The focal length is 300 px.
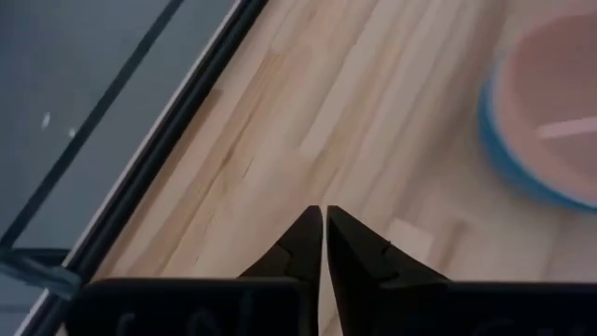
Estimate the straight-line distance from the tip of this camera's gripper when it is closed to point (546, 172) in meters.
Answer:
0.205

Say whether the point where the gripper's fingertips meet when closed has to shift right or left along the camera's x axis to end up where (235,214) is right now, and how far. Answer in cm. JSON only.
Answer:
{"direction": "left", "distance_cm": 7.8}

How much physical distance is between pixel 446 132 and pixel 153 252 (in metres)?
0.329

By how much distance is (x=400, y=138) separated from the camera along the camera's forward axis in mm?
313

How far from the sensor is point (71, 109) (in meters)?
1.559

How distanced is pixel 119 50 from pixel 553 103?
1.915 meters

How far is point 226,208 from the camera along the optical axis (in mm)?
318

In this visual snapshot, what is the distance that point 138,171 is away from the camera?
0.328 meters

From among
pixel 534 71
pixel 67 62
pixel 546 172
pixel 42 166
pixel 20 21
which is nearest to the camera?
pixel 546 172

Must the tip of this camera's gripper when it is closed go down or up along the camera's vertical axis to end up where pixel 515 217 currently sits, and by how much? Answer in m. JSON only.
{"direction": "down", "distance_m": 0.024}

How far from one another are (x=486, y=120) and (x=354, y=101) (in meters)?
0.131

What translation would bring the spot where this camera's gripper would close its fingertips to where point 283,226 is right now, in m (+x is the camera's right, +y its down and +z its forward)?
(-0.028, 0.036, 0.195)

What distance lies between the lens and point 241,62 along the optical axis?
0.368m

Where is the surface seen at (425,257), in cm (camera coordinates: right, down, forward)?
(11.6, 7.9, 27.8)

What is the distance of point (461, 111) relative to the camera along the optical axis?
0.312 meters

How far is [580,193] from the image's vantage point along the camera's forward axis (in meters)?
0.210

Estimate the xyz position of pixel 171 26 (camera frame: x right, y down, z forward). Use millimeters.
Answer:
(-717, -800, 1659)

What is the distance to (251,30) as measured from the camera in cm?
38.0

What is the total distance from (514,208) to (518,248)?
3.6cm

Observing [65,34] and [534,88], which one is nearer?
[534,88]

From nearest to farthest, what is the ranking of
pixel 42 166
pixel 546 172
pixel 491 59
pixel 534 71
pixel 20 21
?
pixel 546 172, pixel 534 71, pixel 491 59, pixel 42 166, pixel 20 21

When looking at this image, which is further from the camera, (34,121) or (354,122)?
(34,121)

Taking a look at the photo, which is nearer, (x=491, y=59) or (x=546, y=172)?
(x=546, y=172)

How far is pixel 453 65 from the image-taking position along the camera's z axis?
0.328 m

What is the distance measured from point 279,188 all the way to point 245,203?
3.9cm

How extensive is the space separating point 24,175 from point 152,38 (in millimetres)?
950

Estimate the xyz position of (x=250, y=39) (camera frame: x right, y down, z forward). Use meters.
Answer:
(-0.063, -0.164, 0.376)
